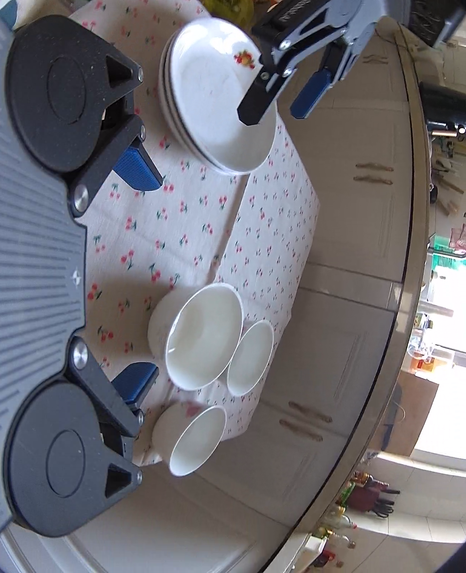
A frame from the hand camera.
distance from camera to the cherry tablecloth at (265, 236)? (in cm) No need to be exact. 41
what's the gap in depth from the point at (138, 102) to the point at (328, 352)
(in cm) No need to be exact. 50
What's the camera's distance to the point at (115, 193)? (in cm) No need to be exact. 19
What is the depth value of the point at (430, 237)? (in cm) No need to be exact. 89
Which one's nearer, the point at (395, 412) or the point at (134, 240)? point at (134, 240)
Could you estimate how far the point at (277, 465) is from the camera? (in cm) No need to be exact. 64
